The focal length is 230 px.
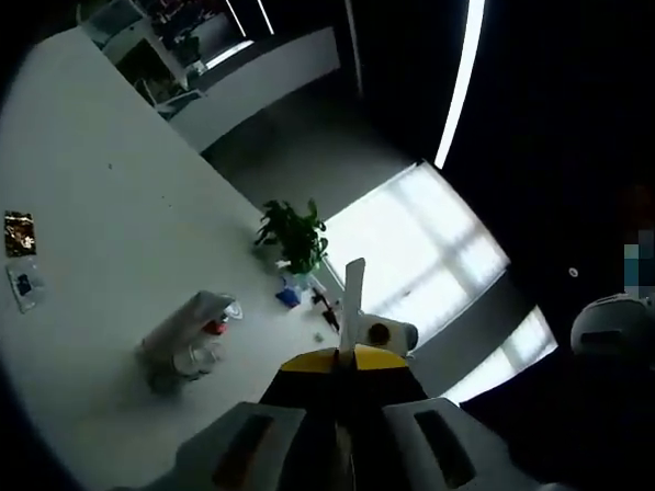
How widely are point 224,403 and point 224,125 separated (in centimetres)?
312.7

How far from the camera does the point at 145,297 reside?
0.997 feet

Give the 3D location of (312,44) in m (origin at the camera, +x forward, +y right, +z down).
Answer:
(2.133, -0.239, -2.566)

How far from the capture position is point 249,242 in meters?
1.067

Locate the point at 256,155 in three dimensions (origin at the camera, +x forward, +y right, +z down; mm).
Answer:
(3169, -1077, -1340)

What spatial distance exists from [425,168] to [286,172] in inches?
72.78

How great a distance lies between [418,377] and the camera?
204.6 centimetres

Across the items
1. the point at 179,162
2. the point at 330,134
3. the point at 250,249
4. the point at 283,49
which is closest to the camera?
the point at 179,162

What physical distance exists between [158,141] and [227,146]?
3137 mm

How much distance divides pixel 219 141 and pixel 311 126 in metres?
1.596

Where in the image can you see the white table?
[104,228]

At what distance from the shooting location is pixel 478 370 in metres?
1.907

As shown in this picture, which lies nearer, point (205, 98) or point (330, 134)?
point (205, 98)

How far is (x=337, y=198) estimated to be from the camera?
279.3 cm

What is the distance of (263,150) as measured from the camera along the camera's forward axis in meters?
3.170

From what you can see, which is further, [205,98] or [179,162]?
[205,98]

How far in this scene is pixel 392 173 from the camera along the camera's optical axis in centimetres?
276.1

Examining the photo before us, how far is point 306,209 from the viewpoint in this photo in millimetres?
2818
